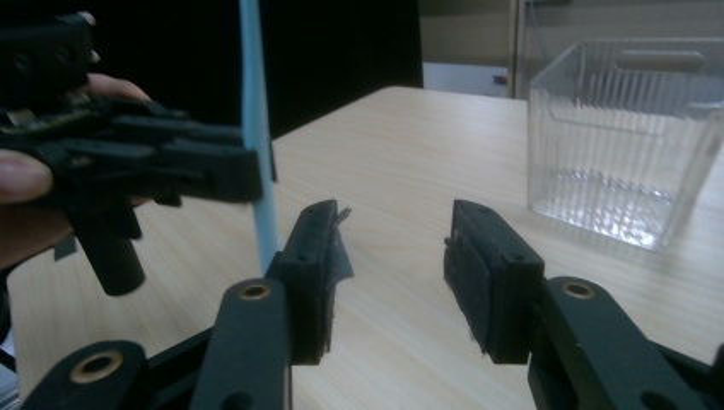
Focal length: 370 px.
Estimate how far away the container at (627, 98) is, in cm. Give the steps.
Physical size ≈ 15.2 cm
Edge pixels: (625, 40), (625, 241)
Size in pixels = 241 − 40 = 201 px
Distance from the camera = focal length × physical size / size in pixels = 370 × 15.2 / 201 = 28.0 cm
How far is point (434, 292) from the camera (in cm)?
26.0
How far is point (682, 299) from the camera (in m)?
0.221
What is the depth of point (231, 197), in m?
0.155
